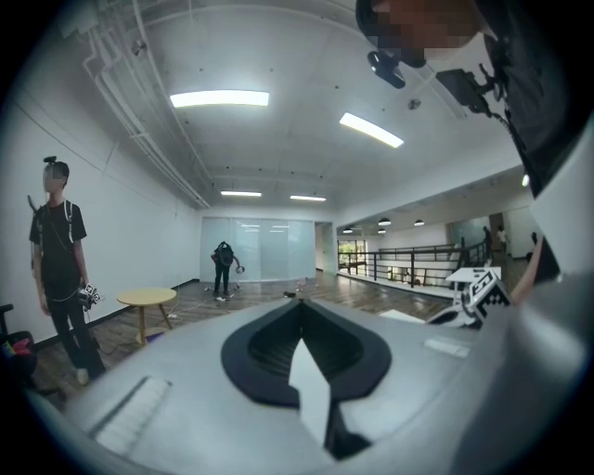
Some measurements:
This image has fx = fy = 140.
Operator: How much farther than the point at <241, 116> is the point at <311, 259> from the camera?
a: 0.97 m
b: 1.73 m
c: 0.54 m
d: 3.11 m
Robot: d
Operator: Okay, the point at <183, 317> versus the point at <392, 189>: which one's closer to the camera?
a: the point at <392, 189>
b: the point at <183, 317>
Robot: b
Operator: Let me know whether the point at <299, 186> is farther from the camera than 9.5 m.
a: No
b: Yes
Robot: a
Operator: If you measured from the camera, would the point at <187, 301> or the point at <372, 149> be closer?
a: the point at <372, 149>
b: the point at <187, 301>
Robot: b
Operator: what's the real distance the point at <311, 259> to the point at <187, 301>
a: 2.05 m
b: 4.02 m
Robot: b
